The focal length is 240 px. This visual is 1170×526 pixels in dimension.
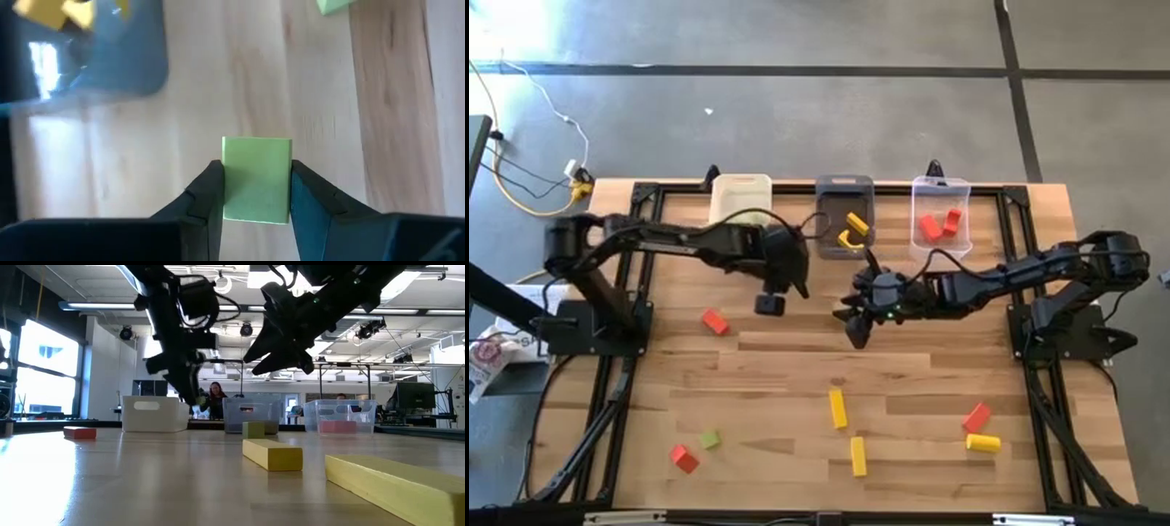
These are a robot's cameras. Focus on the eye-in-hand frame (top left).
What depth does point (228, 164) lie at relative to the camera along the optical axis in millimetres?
100

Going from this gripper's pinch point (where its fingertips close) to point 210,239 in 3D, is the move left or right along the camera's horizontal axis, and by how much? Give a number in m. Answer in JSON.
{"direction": "left", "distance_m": 0.017}

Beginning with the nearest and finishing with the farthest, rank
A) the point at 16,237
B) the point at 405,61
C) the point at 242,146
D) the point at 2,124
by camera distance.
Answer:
the point at 16,237
the point at 242,146
the point at 405,61
the point at 2,124

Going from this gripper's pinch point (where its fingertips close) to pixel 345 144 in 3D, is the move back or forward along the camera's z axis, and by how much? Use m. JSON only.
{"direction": "forward", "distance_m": 0.050}

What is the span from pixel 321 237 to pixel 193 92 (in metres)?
0.146

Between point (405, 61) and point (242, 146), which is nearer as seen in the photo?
point (242, 146)

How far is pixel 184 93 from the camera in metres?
0.189

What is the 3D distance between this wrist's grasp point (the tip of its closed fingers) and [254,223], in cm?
8.3

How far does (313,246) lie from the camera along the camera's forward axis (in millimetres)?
75

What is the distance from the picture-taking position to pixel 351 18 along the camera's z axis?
0.515 feet

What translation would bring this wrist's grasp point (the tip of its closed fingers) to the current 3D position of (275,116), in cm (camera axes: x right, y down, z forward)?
(1.9, -3.1, 6.2)

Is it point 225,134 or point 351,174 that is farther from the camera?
point 225,134

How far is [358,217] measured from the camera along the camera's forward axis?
61 millimetres

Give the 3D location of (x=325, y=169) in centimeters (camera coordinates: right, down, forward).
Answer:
(6.3, 2.6, 16.3)

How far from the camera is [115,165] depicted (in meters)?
0.207

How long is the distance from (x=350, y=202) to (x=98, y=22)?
133 millimetres

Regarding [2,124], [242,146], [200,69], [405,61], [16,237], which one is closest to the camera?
[16,237]

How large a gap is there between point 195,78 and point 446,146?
0.574 ft

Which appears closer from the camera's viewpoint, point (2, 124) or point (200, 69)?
point (200, 69)

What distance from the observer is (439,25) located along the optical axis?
0.474ft

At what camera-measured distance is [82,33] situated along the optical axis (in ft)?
0.698

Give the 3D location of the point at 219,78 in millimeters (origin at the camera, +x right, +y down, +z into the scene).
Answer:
(-11, -42, 182)

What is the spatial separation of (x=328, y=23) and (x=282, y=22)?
0.032 m

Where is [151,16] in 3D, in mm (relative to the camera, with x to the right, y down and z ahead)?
(-59, -83, 166)

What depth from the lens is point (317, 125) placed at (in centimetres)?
16.4

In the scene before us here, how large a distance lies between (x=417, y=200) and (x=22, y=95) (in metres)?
0.350

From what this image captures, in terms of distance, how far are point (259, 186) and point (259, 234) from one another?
0.312 ft
